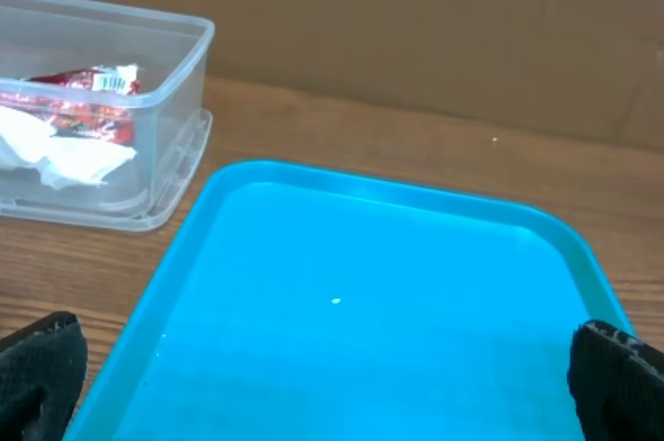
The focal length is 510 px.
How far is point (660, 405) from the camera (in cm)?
7.1
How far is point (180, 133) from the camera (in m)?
0.41
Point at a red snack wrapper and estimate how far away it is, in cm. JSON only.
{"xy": [94, 121], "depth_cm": 32.1}
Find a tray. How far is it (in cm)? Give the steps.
Pixel: (365, 307)
Edges: (141, 301), (616, 301)
Apparent span = 616 - 141 = 475 px
Real span ≈ 30.9 cm
Depth = focal length · real span / apparent span = 510 · 30.9 / 475 = 33.2 cm
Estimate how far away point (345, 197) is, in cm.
42.7
